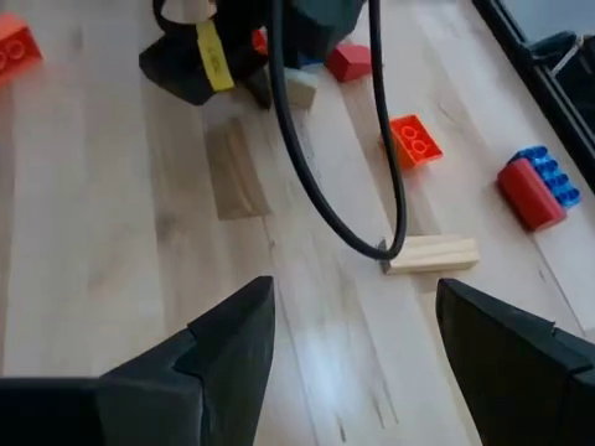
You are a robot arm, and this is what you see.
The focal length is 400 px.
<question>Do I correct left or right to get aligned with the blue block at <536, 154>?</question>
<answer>From what I can see, right.</answer>
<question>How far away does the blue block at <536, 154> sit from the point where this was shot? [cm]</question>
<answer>Depth: 36.6 cm.</answer>
